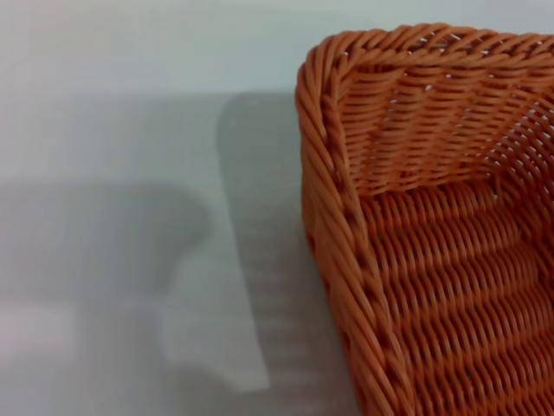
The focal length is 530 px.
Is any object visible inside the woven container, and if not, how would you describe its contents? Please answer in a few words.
No, the visible part is empty.
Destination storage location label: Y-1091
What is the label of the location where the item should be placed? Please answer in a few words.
Location Y-1091
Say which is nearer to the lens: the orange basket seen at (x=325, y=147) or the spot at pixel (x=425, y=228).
orange basket seen at (x=325, y=147)
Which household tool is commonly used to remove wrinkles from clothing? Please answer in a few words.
A clothes iron
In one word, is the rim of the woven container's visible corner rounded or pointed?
Rounded
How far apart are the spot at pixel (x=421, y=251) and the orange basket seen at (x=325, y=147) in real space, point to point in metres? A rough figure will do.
0.12
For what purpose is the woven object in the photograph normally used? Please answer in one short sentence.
It is normally used for holding or carrying items.
